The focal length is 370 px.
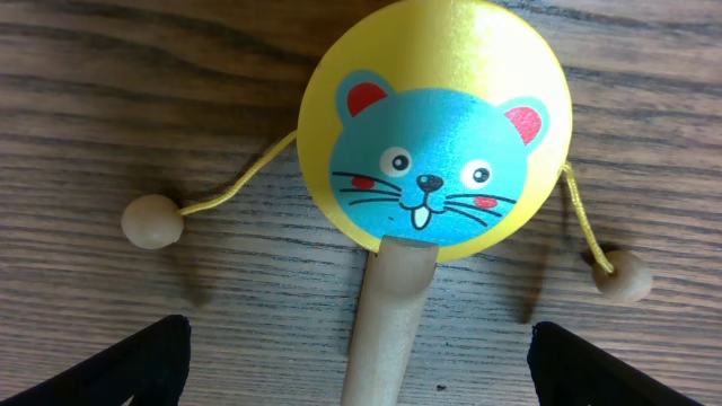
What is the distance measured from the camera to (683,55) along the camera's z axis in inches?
2.65

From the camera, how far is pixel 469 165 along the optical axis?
6.8 cm

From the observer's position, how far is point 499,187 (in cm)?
7.0

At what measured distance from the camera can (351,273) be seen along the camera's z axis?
9.5 centimetres

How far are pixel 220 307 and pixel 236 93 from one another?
61mm

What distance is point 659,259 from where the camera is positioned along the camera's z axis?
0.090 meters

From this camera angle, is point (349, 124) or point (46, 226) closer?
point (349, 124)

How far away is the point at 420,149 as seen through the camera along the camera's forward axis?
67 millimetres

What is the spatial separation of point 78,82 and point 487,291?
0.105m

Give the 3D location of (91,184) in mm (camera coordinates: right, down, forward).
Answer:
(-63, -5, 85)

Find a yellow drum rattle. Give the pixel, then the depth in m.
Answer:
[433, 124], 0.065 m

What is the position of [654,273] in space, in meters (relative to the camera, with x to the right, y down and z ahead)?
(0.074, 0.017, 0.092)

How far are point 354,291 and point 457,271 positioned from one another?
0.027m

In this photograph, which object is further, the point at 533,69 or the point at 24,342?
the point at 24,342

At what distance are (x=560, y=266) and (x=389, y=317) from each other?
4.6 cm

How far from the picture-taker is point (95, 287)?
3.99 inches

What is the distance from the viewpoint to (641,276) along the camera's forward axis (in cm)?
8.1

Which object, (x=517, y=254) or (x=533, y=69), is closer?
(x=533, y=69)
